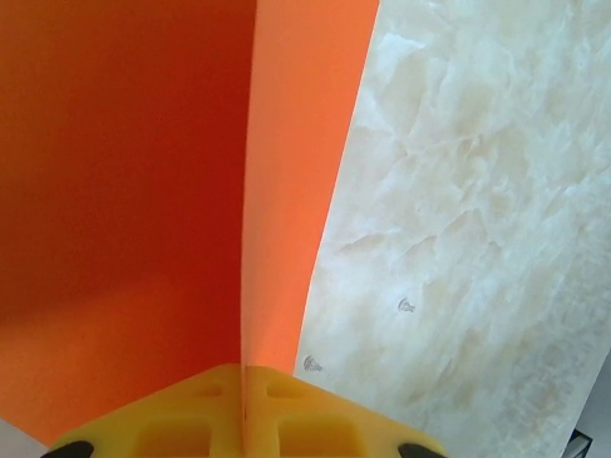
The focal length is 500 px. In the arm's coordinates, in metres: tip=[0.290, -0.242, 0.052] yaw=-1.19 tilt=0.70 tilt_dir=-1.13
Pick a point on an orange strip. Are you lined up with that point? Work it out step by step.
Orange strip: pixel (103, 284)
Going straight down, the gripper lands at: (147, 304)
Offset right in the image ~ -0.009 m
Offset up in the image ~ 0.009 m
Image right, in the arm's axes = (cos(yaw), sin(yaw)) = (cos(-1.19), sin(-1.19)) = (0.372, -0.928)
Image up, in the arm's axes = (-sin(yaw), cos(yaw)) = (0.928, 0.372)
Move = offset right * image right + offset up * image up = -0.009 * (0.372, -0.928) + 0.009 * (0.928, 0.372) = (0.005, 0.012) m
Target = tip + move = (0.290, -0.242) + (0.005, 0.012) = (0.295, -0.230) m
Length of the move = sqrt(0.005**2 + 0.012**2) = 0.013 m
Lined up (within 0.02 m)? 0.013 < 0.02, so yes
